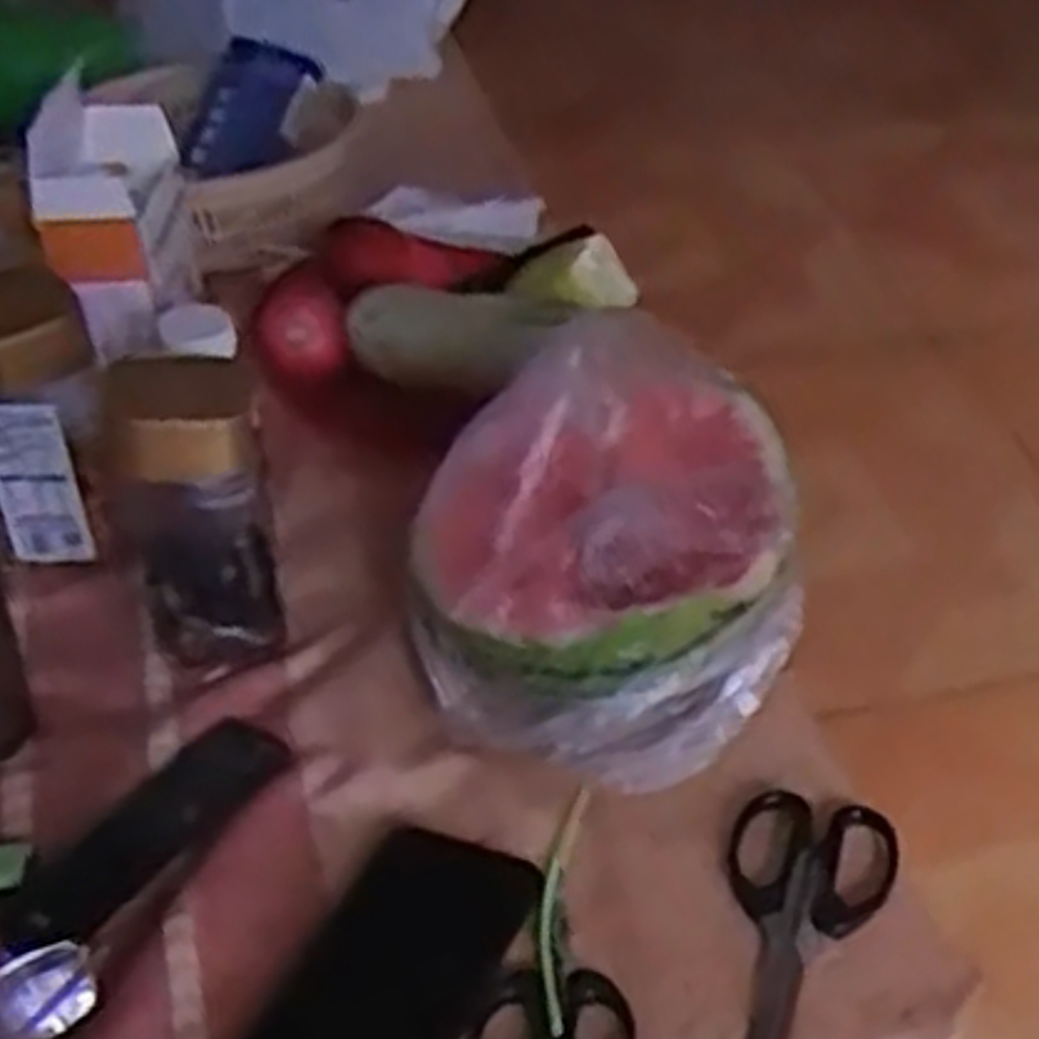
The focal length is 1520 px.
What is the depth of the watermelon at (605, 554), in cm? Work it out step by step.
Endpoints: (602, 312), (605, 786)
Real size ≈ 21.6 cm
Size in the image = √((605 − 602)² + (786 − 312)²) = 474 px
Depth = focal length × real size ÷ size in the image = 1520 × 21.6 ÷ 474 = 69.3 cm
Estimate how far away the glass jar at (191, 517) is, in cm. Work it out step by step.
Endpoints: (170, 355), (211, 677)
Real size ≈ 15.8 cm
Size in the image = √((211 − 170)² + (677 − 355)²) = 325 px
Depth = focal length × real size ÷ size in the image = 1520 × 15.8 ÷ 325 = 73.9 cm
